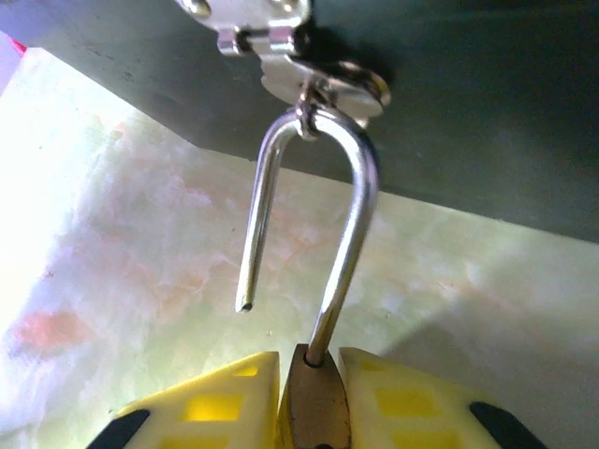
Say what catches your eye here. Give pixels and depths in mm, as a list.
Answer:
- padlock (317, 415): 72 mm

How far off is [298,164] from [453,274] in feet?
0.200

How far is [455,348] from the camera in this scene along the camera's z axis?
0.089m

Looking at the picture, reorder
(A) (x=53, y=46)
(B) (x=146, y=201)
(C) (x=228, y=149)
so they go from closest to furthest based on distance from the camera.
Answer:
(A) (x=53, y=46) < (C) (x=228, y=149) < (B) (x=146, y=201)

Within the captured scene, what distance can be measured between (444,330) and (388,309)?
1.5 cm

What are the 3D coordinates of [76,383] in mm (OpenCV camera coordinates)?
(-103, 72, 164)

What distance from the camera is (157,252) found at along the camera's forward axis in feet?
0.534

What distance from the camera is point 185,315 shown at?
0.141 meters

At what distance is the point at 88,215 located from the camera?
0.208 m

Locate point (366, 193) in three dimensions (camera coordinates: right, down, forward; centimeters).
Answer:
(1.1, -0.5, 6.1)

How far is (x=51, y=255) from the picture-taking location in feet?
0.709

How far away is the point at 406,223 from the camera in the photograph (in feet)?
0.346

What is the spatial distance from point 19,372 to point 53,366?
3.4 cm

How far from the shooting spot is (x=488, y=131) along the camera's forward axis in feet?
0.187

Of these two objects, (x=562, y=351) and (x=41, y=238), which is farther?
(x=41, y=238)

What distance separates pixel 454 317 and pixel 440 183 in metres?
0.034

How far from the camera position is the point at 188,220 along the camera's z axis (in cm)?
15.9

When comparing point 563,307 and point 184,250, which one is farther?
point 184,250
